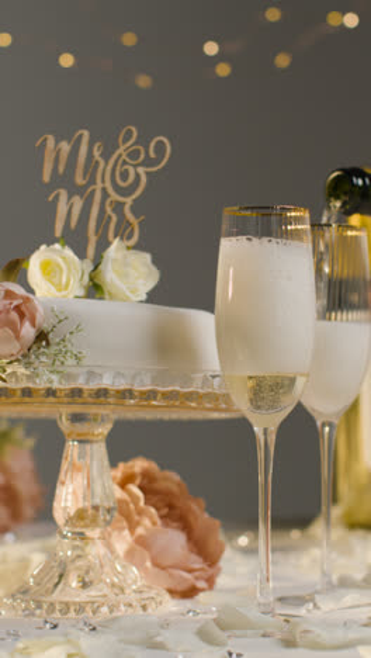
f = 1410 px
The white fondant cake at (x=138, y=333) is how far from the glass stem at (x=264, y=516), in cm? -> 13.6 cm.
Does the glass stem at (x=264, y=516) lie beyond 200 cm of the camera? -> No.
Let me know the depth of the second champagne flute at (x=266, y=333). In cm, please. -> 78.8 cm.
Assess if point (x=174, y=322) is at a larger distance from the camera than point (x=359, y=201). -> No.
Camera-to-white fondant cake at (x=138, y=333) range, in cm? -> 84.9 cm.
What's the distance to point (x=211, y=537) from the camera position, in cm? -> 95.6 cm.
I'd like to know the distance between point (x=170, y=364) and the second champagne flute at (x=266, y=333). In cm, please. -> 8.6 cm.
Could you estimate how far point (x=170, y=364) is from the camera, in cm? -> 85.1 cm.
